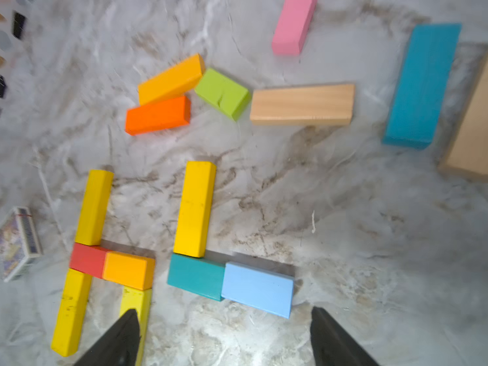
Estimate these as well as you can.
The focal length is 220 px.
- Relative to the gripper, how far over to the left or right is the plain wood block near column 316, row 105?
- From here, 7.9 centimetres right.
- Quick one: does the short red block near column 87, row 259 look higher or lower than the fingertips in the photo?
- In the photo, the short red block near column 87, row 259 appears higher than the fingertips.
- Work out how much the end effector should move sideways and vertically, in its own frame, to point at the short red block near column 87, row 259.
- Move 16.9 centimetres left and 9.6 centimetres down.
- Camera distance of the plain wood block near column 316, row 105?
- Looks like 19.6 centimetres.
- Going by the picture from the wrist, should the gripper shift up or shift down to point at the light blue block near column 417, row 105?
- Up, in its own frame.
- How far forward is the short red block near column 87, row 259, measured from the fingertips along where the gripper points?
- I'd say 14.2 centimetres.
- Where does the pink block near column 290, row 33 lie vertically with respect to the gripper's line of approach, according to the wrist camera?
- 12.4 centimetres up.
